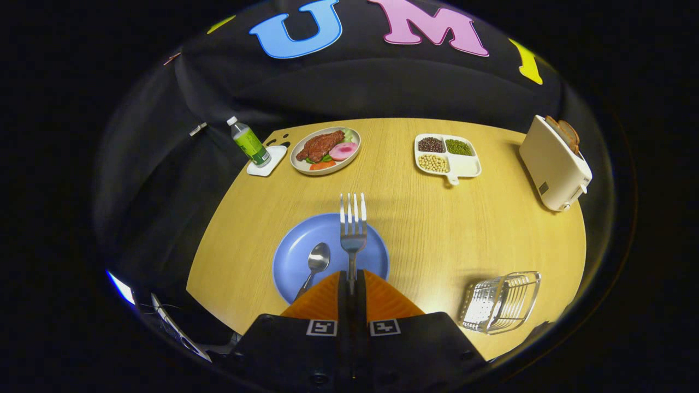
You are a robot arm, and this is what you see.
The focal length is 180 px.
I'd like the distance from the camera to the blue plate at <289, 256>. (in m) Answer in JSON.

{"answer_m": 0.300}

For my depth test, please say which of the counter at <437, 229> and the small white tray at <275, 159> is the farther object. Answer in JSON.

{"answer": "small white tray"}

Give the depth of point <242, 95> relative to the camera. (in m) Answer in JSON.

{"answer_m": 0.514}

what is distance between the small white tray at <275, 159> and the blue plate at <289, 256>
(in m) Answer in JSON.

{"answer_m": 0.376}

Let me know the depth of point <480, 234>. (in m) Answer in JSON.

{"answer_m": 0.249}

